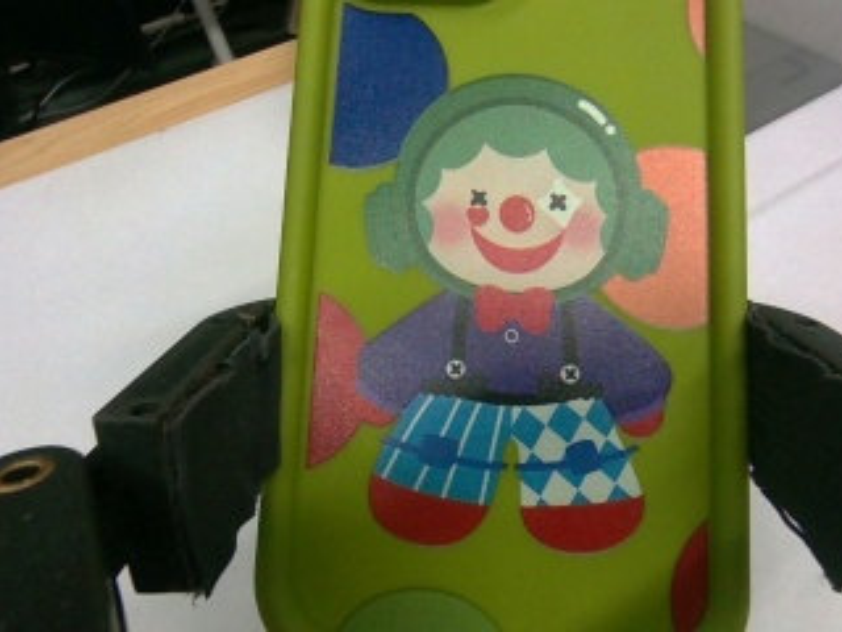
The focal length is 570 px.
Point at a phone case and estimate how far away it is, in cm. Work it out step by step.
Location: (506, 493)
Opposite edges: (280, 316), (743, 316)
Apparent size = 743 − 280 = 463 px
Actual size ≈ 6.7 cm
Distance = focal length × actual size / apparent size = 570 × 6.7 / 463 = 8.2 cm
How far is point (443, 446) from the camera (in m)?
0.080
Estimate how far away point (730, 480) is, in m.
0.079
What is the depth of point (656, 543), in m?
0.080
